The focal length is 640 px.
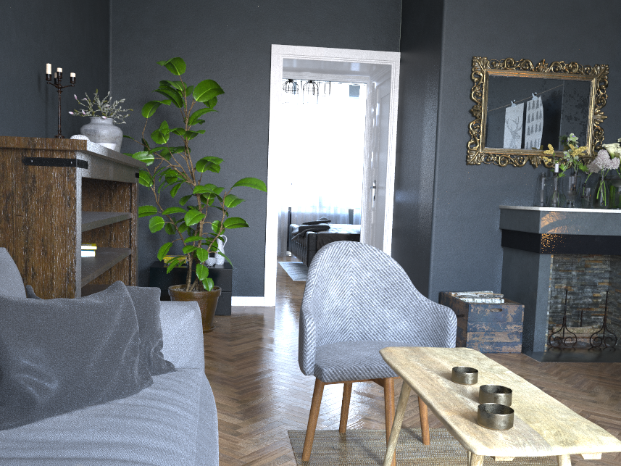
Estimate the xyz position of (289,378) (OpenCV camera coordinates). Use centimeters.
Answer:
(-11, 79, 347)

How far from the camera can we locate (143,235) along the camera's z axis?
5.55 m

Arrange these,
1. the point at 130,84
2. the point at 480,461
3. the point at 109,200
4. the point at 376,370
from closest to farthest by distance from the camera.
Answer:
the point at 480,461 → the point at 376,370 → the point at 109,200 → the point at 130,84

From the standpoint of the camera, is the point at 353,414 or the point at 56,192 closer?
the point at 56,192

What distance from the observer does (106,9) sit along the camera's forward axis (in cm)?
527

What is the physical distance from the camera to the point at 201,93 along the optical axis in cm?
442

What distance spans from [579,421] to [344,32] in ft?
15.9

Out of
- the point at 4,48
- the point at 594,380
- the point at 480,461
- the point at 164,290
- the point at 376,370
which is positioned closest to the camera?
the point at 480,461

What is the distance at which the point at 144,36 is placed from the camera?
17.9ft

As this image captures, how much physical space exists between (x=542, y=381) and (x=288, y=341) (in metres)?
1.63

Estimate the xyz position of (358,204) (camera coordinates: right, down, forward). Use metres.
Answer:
(0.77, -0.46, 10.44)

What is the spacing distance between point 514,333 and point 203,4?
3.67 meters

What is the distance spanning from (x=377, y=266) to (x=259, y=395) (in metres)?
0.98

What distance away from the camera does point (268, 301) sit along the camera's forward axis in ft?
18.7

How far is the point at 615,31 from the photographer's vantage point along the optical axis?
4828 mm

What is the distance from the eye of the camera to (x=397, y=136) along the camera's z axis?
5.74 m

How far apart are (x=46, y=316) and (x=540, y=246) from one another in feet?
11.2

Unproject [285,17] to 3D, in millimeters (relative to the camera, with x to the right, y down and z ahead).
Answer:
(-214, -1861, 5609)

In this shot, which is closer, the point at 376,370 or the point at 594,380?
the point at 376,370

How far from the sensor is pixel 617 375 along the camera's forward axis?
150 inches

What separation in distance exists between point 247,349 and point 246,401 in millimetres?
1038

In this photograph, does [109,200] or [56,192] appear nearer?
[56,192]

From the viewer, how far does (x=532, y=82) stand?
4744 millimetres
